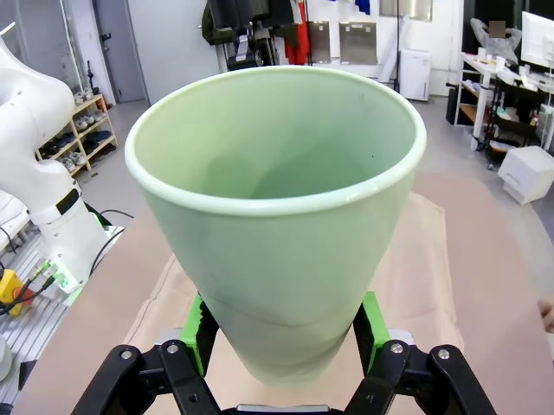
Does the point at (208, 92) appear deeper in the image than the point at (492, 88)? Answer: nope
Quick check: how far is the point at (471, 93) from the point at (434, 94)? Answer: The point at (471, 93) and the point at (434, 94) sit about 1.06 metres from each other.
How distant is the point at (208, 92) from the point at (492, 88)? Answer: The direct distance between the point at (492, 88) and the point at (208, 92) works out to 2.64 metres.
